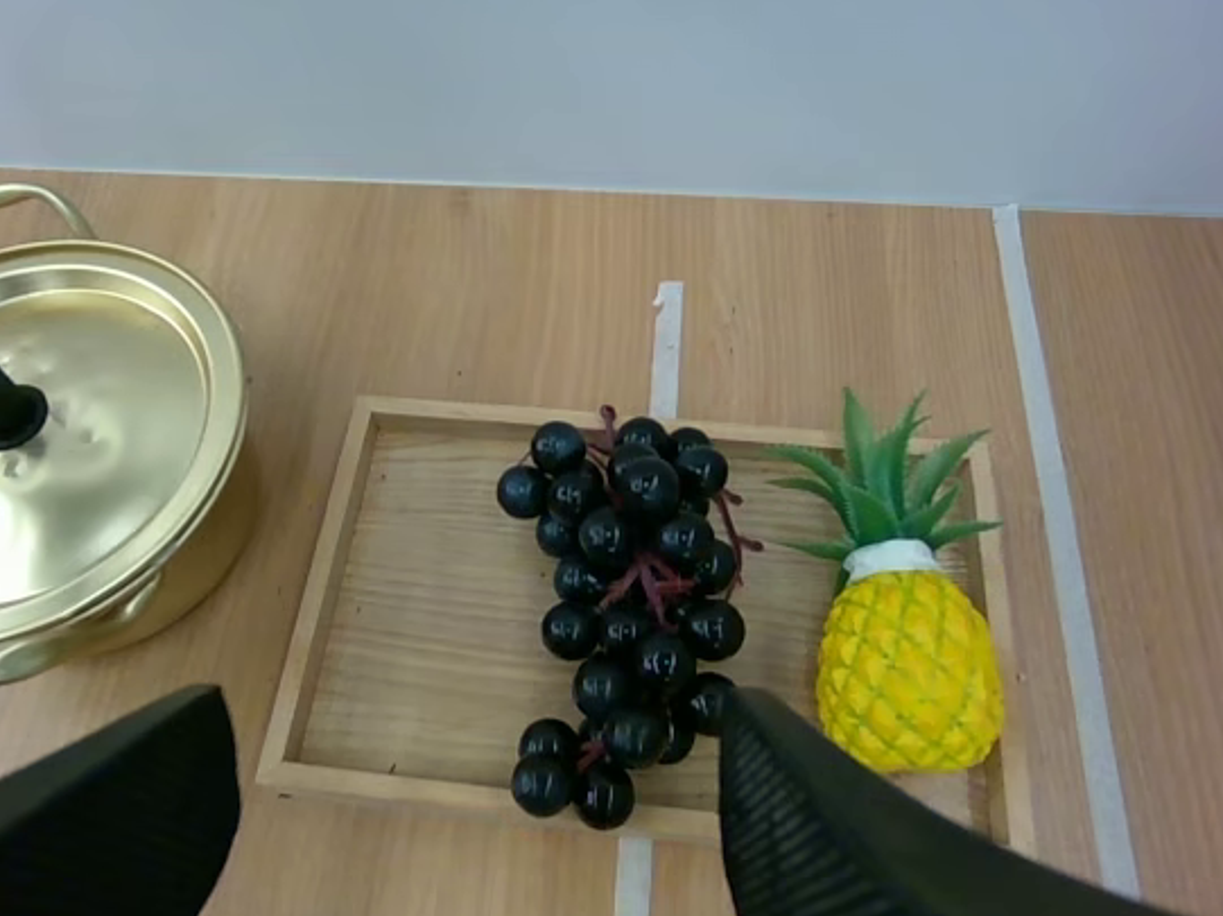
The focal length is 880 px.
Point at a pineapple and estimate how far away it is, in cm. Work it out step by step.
Location: (909, 684)
Edge pixels: (876, 438), (926, 769)
Size in the image = sqrt((926 - 876)**2 + (769 - 438)**2) = 335 px
Real size ~ 10.9 cm
Distance = focal length * real size / size in the image = 880 * 10.9 / 335 = 28.6 cm
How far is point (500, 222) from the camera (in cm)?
44.9
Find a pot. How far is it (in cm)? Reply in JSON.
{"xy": [50, 478], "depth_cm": 30.5}
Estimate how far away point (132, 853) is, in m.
0.092
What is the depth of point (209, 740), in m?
0.111
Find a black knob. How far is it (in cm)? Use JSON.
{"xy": [5, 412], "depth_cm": 30.1}
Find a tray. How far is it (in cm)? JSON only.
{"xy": [421, 670], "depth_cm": 33.6}
